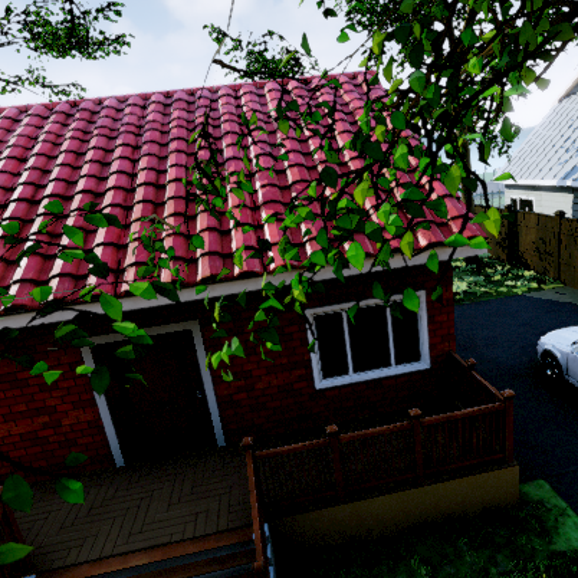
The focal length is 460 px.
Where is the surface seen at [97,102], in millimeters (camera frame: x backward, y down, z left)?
(-10851, -4092, 4172)

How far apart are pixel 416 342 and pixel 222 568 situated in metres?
4.40

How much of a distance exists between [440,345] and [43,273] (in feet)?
20.3

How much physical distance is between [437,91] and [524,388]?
866 centimetres

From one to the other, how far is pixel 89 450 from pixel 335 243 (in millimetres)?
5124

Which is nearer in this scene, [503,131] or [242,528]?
[503,131]

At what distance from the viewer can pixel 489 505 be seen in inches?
241

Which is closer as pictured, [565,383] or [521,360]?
[565,383]

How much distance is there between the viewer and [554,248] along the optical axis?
15389mm

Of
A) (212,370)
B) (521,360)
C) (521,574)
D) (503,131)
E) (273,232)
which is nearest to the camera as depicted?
(503,131)

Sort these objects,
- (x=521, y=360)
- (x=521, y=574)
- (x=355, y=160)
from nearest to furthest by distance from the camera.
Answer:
(x=521, y=574)
(x=355, y=160)
(x=521, y=360)

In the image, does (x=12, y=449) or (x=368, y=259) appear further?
(x=12, y=449)

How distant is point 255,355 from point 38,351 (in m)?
3.16

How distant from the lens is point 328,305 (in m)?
7.34

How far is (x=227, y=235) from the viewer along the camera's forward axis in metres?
7.14

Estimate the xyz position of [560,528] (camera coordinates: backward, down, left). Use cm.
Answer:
(-574, 323, -366)

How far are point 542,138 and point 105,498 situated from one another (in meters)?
21.6

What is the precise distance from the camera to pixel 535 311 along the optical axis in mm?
13253

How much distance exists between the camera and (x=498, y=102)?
2626 mm

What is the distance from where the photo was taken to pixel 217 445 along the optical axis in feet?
25.6

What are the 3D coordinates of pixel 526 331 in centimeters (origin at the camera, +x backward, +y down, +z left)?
(-1195, 116, -653)

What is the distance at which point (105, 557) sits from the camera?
229 inches

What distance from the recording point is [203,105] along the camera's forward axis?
1017 centimetres
